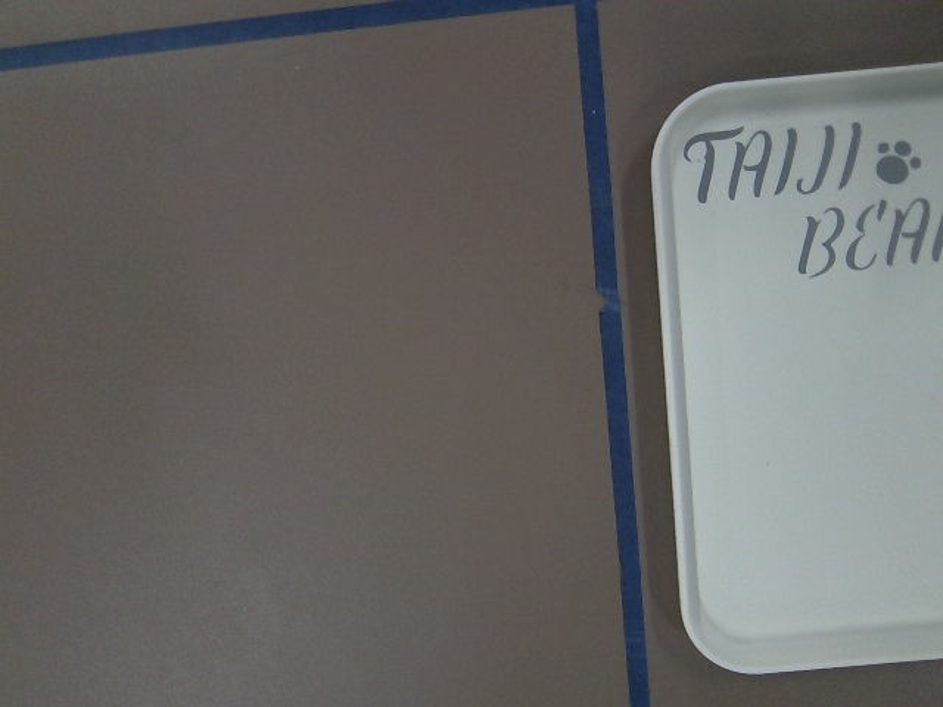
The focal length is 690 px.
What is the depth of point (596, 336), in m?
0.315
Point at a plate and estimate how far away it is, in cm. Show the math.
Location: (812, 441)
Endpoints: (797, 77), (797, 670)
Apparent size = 670 − 77 = 593 px
Real size ≈ 26.7 cm
Depth = focal length × real size / apparent size = 690 × 26.7 / 593 = 31.1 cm
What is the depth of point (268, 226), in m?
0.314
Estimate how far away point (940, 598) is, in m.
0.321
